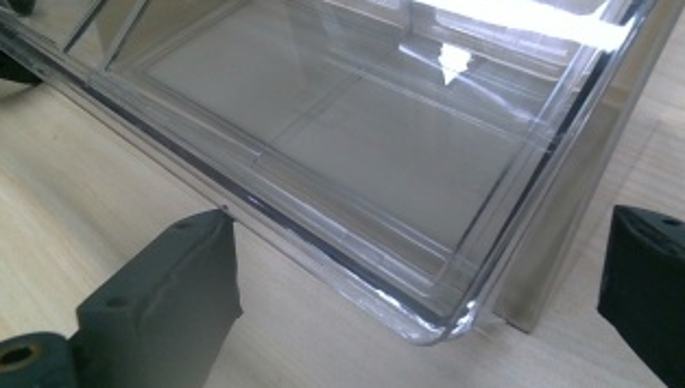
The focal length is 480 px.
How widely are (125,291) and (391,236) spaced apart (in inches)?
5.10

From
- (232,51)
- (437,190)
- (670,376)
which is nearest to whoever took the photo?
(670,376)

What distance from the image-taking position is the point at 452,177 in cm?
20.3

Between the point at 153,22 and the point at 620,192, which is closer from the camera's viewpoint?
the point at 620,192

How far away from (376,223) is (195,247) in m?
0.119

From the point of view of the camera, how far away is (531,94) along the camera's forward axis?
0.748 feet

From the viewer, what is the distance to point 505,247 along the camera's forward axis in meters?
0.080

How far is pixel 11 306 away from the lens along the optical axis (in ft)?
0.651

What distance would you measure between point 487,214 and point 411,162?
43 millimetres

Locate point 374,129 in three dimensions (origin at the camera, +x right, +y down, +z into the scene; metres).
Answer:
(0.016, -0.031, 0.228)

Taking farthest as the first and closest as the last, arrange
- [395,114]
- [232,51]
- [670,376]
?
[232,51]
[395,114]
[670,376]

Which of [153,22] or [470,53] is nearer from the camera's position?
[470,53]

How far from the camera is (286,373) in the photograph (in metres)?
0.162

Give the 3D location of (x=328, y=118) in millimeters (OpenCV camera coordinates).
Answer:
(-7, -37, 238)

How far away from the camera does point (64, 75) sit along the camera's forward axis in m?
0.156

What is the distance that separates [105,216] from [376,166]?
12.4 centimetres

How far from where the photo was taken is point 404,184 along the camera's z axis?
20.5cm

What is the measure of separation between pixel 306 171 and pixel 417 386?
10.7 centimetres

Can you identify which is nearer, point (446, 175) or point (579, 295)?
point (579, 295)

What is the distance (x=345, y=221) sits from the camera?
0.198 metres

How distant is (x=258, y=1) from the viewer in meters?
0.321

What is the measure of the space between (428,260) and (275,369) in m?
0.068

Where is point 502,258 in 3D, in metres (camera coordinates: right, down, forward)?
(0.028, 0.011, 0.080)
